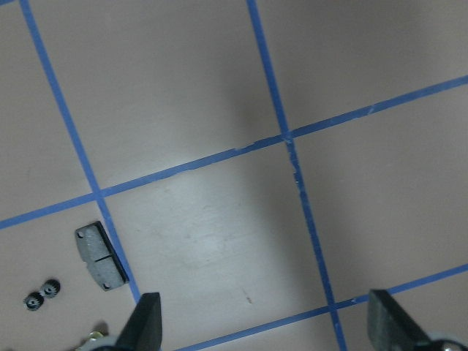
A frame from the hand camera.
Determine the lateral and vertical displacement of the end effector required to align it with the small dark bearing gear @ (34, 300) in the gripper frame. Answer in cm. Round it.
Left by 27 centimeters, down by 13 centimeters.
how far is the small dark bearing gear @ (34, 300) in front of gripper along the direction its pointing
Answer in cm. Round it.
26 centimeters.
